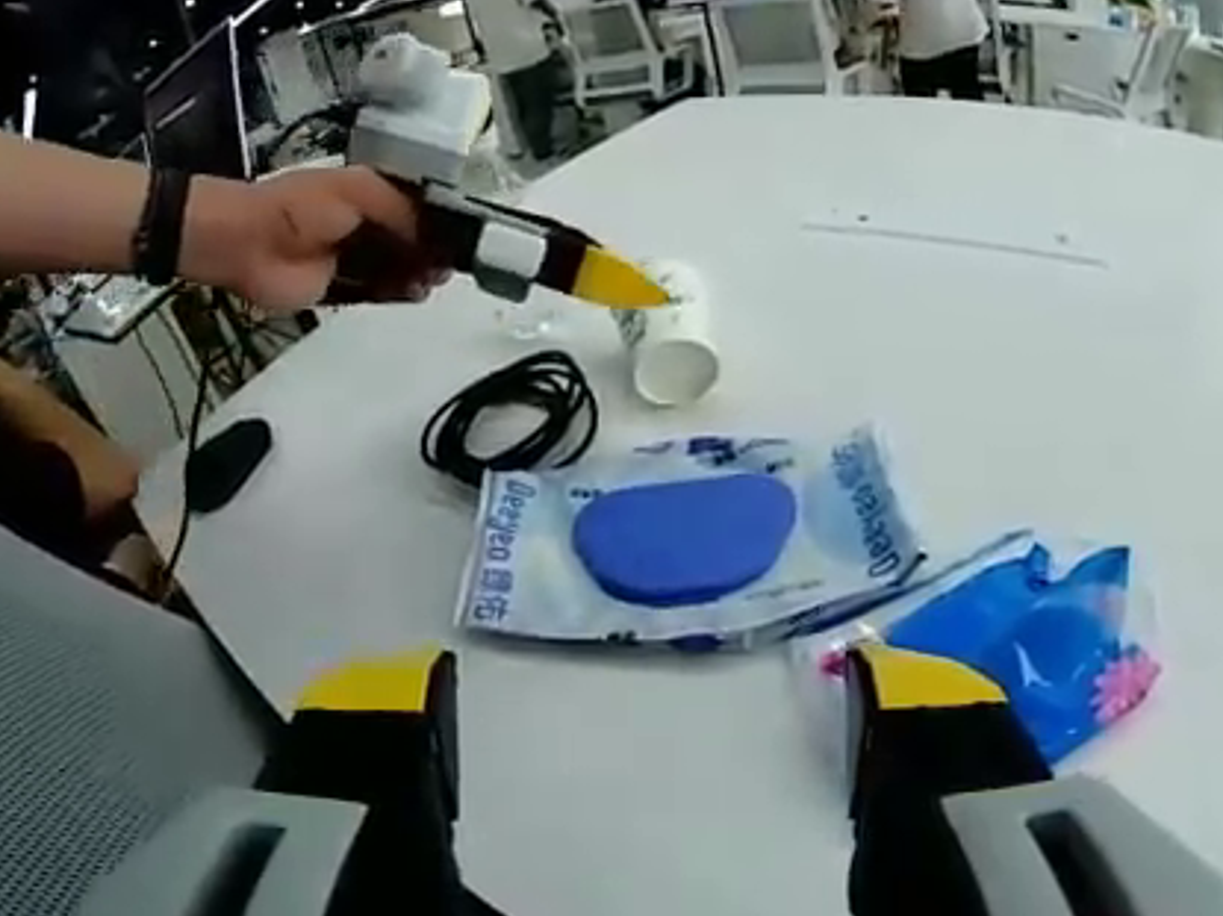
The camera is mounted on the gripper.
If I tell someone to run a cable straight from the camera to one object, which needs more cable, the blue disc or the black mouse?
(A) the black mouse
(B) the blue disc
(A) the black mouse
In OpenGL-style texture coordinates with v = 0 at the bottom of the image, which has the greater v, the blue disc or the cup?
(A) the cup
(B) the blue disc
(A) the cup
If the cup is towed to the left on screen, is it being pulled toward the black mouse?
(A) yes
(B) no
(A) yes
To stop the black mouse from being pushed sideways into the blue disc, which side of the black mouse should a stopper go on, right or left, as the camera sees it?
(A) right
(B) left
(A) right
